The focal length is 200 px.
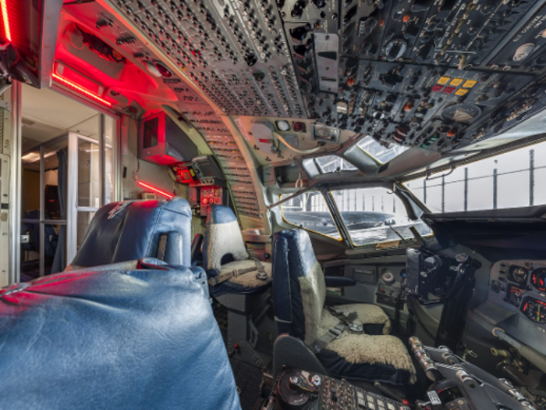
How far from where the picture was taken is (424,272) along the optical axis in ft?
5.20

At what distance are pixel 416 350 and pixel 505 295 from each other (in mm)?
917

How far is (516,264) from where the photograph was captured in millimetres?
1331

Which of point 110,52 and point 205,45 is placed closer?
point 205,45

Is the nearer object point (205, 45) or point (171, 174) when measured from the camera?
point (205, 45)

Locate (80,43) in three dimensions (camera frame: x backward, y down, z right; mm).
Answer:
(-2113, -1704, -2029)

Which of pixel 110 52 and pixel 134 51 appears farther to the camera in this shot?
pixel 110 52

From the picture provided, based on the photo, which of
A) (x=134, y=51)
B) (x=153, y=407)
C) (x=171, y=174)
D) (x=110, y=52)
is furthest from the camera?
(x=171, y=174)

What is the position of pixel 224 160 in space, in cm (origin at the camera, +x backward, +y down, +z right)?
(-330, -73, -80)

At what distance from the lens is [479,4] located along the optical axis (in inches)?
25.7

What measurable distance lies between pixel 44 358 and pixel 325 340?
4.83 feet

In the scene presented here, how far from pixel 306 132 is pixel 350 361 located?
6.50 ft

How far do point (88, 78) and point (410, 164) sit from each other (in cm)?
405

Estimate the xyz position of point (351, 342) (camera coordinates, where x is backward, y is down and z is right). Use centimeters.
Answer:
(-136, 93, 53)

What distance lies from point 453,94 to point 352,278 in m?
2.02

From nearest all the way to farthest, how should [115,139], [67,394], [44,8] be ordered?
[67,394], [44,8], [115,139]

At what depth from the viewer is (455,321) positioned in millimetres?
1579

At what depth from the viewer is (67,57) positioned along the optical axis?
226 cm

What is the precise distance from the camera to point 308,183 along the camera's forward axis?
3.03 m

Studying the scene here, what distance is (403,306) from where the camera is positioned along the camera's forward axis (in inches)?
87.9

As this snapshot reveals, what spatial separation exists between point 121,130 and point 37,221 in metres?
1.85

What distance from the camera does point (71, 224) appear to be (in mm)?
2680

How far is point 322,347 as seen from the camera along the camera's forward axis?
4.37 ft
